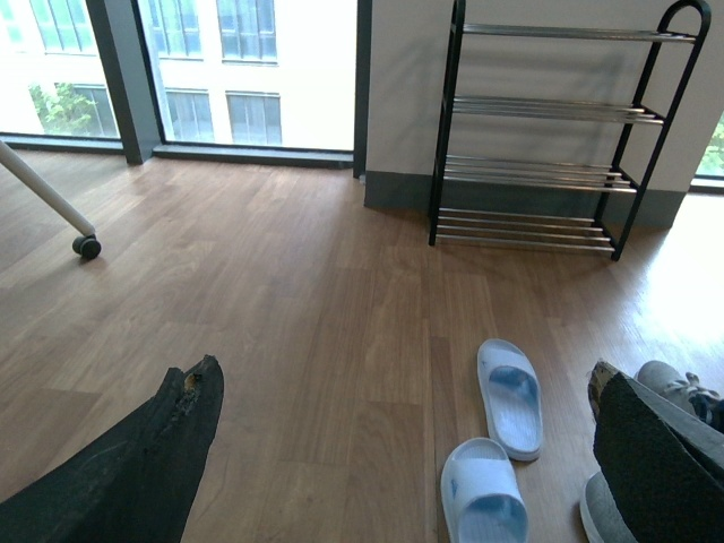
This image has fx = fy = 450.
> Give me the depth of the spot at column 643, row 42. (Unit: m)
1.083 m.
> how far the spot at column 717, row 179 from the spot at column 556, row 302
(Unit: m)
1.051 m.
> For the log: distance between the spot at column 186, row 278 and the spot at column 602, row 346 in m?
0.898 m.
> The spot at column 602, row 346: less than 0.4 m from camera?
No.
